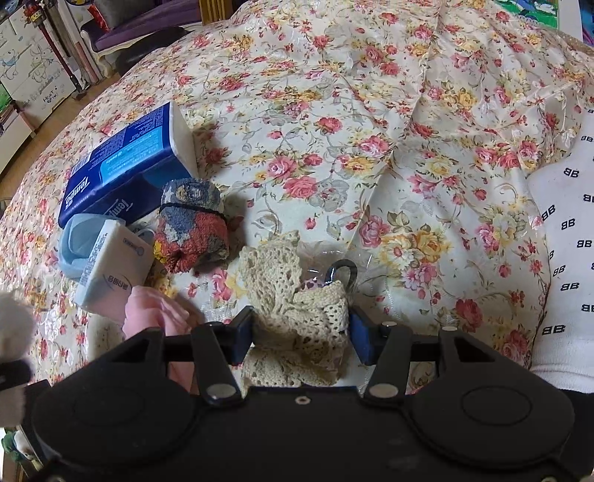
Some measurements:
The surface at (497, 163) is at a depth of 0.22 m.
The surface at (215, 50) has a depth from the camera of 0.37 m.
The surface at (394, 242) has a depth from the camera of 0.19 m.
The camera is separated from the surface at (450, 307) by 0.16 m.
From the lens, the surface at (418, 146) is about 0.23 m away.
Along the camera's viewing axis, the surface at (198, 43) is 0.40 m out.
